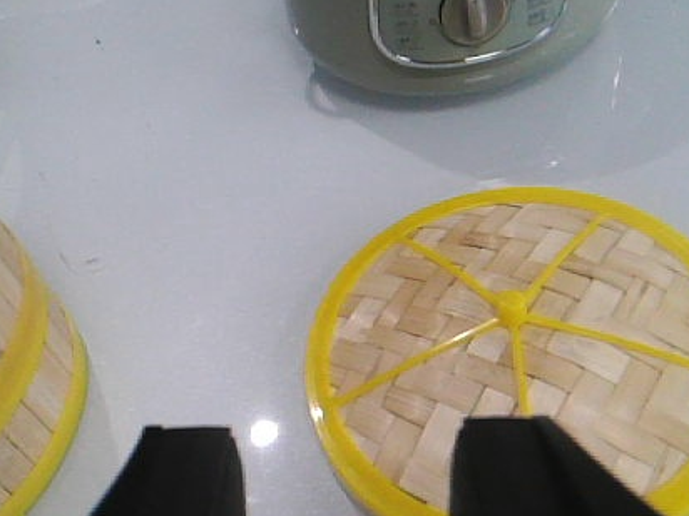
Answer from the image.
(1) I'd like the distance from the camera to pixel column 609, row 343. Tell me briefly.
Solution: Roughly 39.3 cm.
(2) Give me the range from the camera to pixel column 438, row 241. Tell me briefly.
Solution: Around 46.3 cm.
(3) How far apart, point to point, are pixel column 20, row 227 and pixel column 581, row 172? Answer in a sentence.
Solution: The distance is about 37.9 cm.
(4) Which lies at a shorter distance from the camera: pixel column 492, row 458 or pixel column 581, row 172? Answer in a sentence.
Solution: I'd say pixel column 492, row 458.
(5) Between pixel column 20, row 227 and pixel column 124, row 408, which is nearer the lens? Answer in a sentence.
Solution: The nearer one is pixel column 124, row 408.
